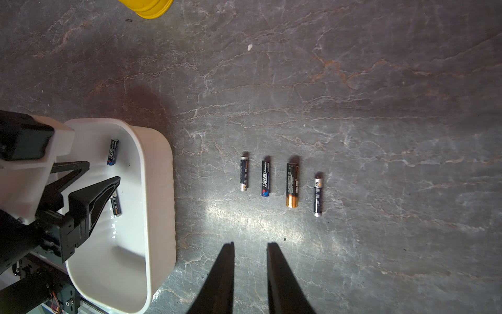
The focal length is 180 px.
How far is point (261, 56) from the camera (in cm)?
21.5
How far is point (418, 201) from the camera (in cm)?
18.2
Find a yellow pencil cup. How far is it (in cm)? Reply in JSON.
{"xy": [152, 12], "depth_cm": 24.3}
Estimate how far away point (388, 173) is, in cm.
18.7
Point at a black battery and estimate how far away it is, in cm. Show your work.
Location: (265, 164)
Opposite edges: (265, 196), (266, 160)
Size in the image = √((266 - 265)² + (196 - 160)²) = 36 px
Actual size ≈ 4.3 cm
Depth = focal length × actual size / size in the image = 180 × 4.3 / 36 = 21.5 cm
